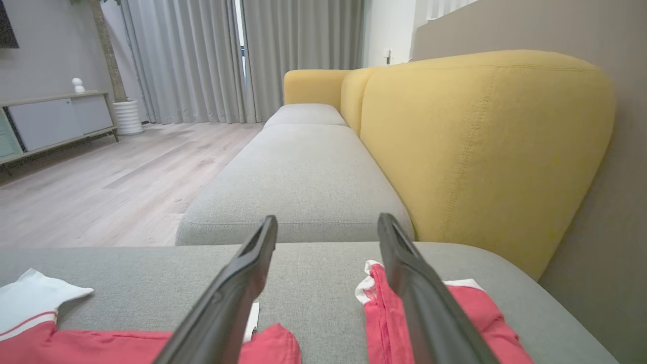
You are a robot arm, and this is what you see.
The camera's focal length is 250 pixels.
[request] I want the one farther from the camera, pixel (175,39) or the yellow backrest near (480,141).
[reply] Pixel (175,39)
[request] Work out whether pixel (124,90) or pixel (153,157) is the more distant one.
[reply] Pixel (124,90)
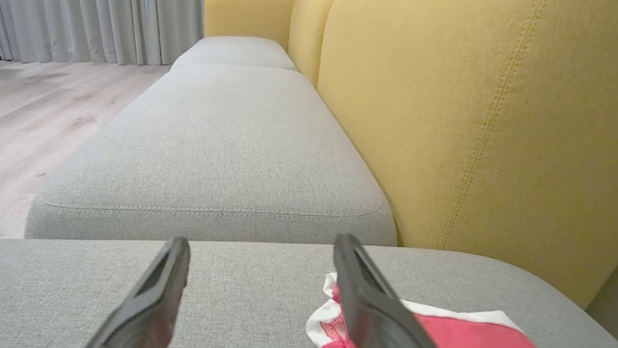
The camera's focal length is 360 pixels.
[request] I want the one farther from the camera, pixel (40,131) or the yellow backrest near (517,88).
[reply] Pixel (40,131)
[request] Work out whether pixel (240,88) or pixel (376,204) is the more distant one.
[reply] Pixel (240,88)
